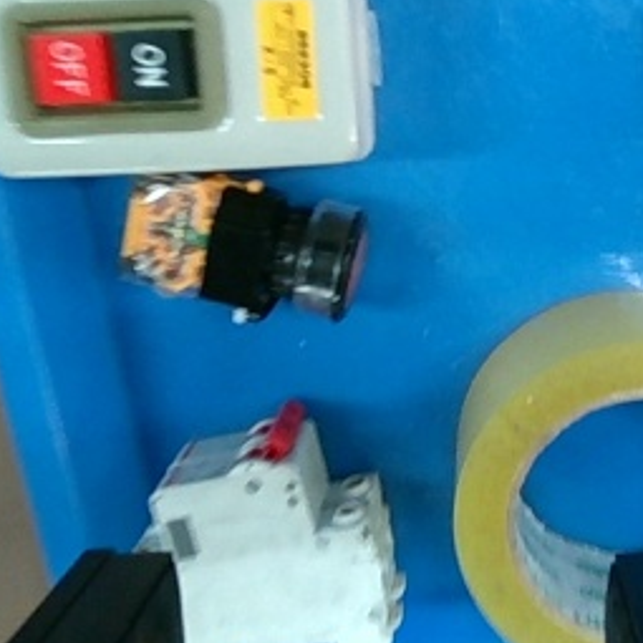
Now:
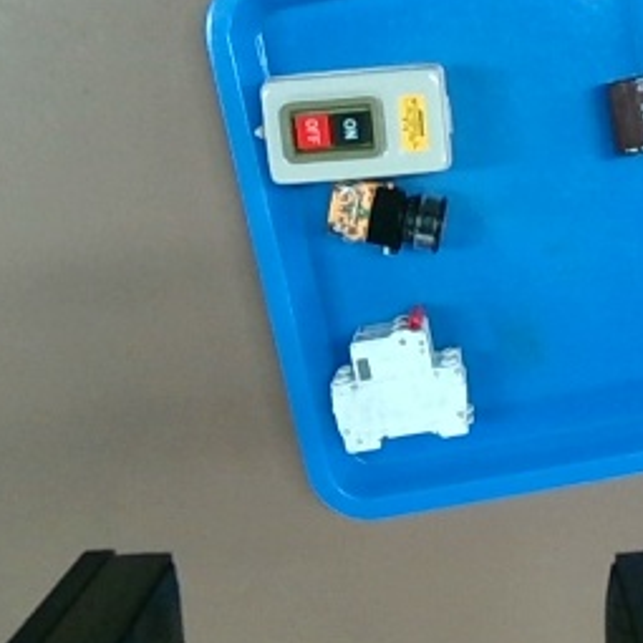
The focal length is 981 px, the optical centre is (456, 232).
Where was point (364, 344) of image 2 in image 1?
[181, 491]
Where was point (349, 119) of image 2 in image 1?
[146, 46]
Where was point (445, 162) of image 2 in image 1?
[356, 144]
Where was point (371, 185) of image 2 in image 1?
[212, 184]
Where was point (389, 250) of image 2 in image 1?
[247, 315]
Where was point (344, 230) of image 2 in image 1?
[156, 273]
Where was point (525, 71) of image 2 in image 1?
out of view
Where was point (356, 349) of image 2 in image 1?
[166, 501]
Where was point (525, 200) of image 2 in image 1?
[520, 220]
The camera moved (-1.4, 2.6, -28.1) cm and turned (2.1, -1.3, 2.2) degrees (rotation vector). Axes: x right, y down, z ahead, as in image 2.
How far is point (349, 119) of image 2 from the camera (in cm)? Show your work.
Match in image 1: (146, 46)
Lens distortion: small
With the camera's turn undone = (146, 46) rotated by (-2.1, 1.3, -2.2) degrees = (166, 96)
Shift in x = 166 - 349 = -183 px
Pixels from centre = 166 - 456 = -290 px
Depth = (focal length · move right - pixels from centre · move ahead) / shift = (981 · (-1.4) - (-290) · (-28.1)) / (-183) = (-1373.4 - 8149) / (-183) = -9522.4 / (-183) = 52.0 cm
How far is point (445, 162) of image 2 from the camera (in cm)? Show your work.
Match in image 1: (356, 144)
Lens distortion: small
With the camera's turn undone = (356, 144) rotated by (-2.1, 1.3, -2.2) degrees = (376, 184)
Shift in x = 376 - 445 = -69 px
Pixels from centre = 376 - 456 = -80 px
Depth = (focal length · move right - pixels from centre · move ahead) / shift = (981 · (-1.4) - (-80) · (-28.1)) / (-69) = (-1373.4 - 2248) / (-69) = -3621.4 / (-69) = 52.5 cm
